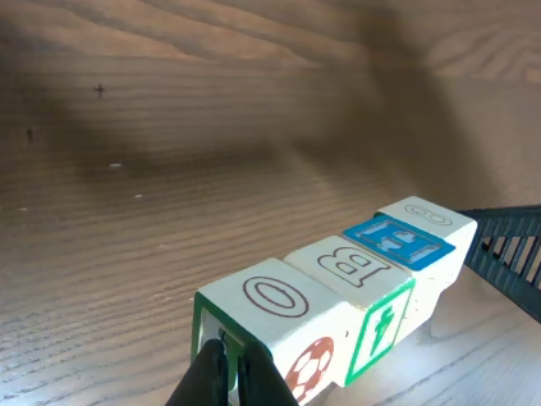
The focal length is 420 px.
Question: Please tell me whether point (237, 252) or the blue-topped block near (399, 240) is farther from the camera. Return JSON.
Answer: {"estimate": "point (237, 252)"}

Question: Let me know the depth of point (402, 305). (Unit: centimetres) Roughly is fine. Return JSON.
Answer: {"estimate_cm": 13}

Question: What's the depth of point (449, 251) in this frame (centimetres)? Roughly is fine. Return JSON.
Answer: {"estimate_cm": 14}

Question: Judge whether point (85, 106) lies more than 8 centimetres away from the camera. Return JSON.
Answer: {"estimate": true}

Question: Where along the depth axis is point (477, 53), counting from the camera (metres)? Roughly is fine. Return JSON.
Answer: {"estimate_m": 0.46}

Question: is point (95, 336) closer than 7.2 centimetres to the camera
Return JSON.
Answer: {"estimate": false}

